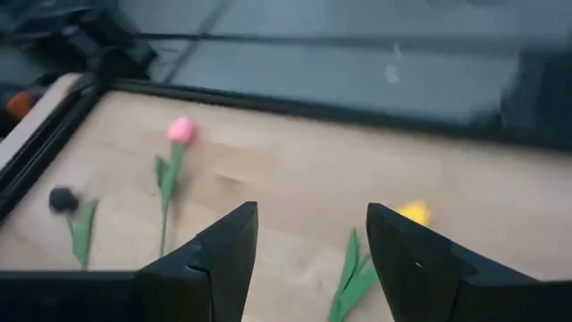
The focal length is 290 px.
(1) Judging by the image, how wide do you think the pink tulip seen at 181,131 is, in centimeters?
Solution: Approx. 3.8 cm.
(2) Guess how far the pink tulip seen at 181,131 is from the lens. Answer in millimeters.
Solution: Approx. 429 mm.
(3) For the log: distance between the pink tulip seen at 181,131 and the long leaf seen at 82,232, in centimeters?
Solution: Approx. 20.2 cm.
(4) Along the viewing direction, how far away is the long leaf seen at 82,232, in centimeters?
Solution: Approx. 41.2 cm.
